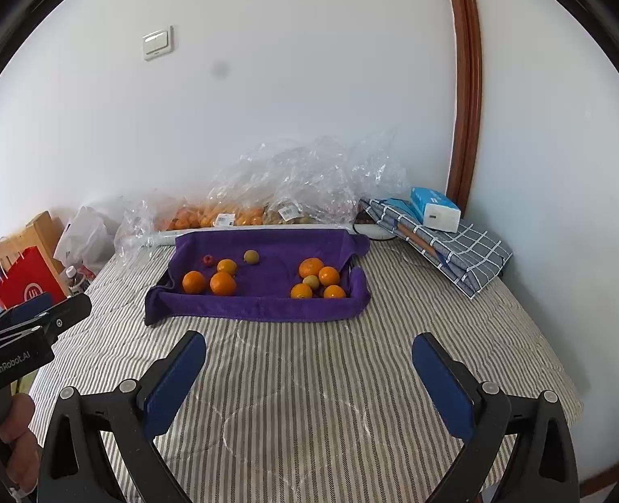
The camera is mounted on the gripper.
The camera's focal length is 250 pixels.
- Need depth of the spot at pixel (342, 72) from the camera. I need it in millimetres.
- 488 mm from the camera.
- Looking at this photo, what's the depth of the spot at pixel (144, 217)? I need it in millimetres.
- It's roughly 451 mm from the lens.
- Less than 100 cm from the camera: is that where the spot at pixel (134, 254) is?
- yes
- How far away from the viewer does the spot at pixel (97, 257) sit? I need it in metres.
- It's about 0.542 m away.
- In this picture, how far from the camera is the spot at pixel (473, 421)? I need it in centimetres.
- Somewhere near 5.1 cm.
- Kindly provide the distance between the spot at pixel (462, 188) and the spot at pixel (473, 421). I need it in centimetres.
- The distance is about 72.8 cm.
